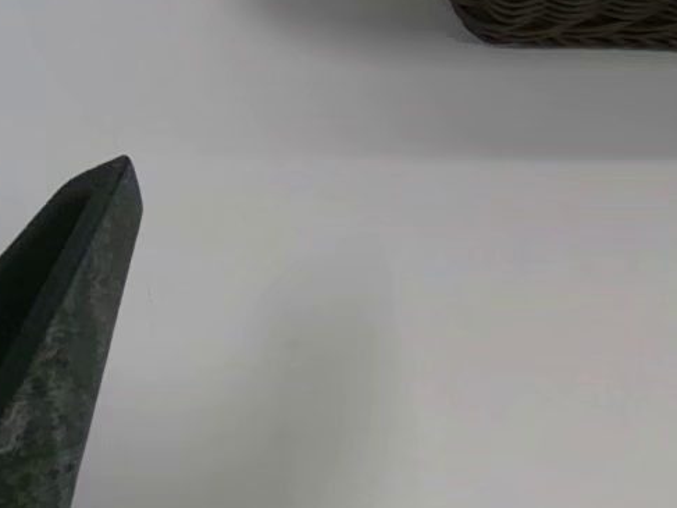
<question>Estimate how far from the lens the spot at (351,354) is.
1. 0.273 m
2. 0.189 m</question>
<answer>1. 0.273 m</answer>
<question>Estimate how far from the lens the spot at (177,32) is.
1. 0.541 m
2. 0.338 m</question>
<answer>2. 0.338 m</answer>
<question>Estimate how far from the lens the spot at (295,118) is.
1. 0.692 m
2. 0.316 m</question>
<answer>2. 0.316 m</answer>
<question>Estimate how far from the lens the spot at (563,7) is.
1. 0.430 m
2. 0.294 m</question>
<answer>2. 0.294 m</answer>
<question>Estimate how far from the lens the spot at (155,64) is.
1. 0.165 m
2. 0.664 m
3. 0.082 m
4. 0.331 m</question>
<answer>4. 0.331 m</answer>
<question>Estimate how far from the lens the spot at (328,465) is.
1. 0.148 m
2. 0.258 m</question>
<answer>2. 0.258 m</answer>
